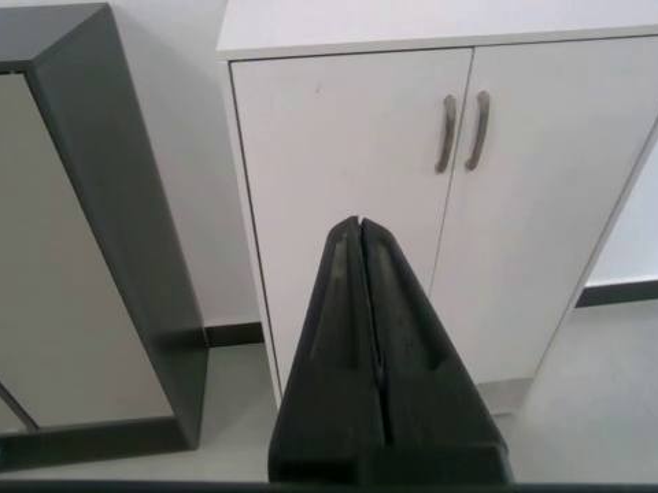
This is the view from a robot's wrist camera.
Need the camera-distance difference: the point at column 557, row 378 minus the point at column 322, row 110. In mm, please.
Approx. 556 mm
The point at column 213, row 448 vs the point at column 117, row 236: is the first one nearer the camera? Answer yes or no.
No
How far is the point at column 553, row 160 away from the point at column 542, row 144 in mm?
Approx. 34 mm
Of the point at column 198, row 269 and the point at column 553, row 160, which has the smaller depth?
The point at column 553, row 160
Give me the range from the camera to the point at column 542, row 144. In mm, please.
Approx. 564 mm
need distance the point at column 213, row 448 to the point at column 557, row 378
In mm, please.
Approx. 814 mm
